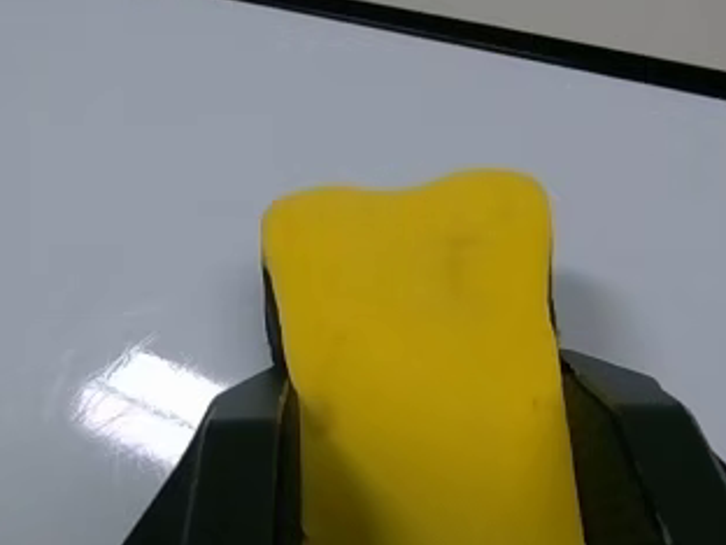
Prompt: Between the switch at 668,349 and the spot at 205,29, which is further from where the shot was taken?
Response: no switch visible

